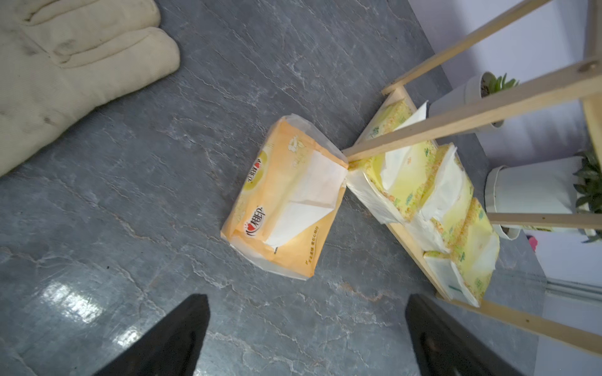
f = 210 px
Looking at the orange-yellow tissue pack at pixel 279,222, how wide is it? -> 10.3 cm
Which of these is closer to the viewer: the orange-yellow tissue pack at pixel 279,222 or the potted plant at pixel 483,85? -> the orange-yellow tissue pack
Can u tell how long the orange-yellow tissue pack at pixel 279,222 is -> 14.7 cm
